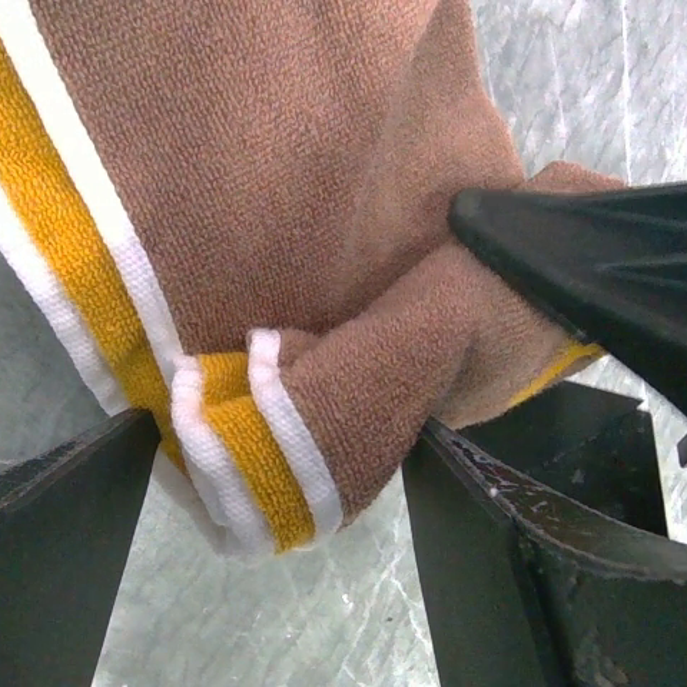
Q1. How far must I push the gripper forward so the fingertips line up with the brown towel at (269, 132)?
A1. Around 34 mm forward.

